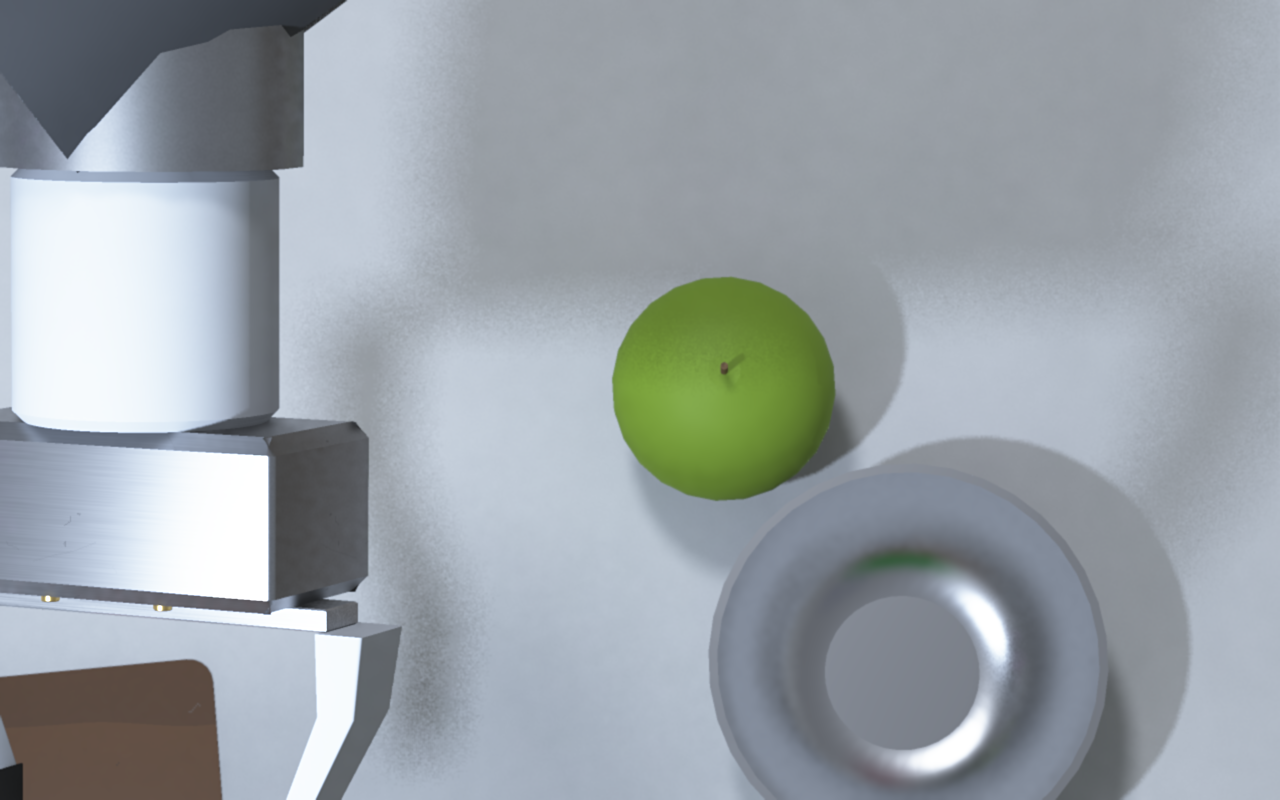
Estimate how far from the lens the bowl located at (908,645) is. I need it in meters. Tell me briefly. Roughly 1.38 metres.
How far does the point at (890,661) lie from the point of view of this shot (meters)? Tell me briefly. 1.38 metres or so.
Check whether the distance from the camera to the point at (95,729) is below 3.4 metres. Yep
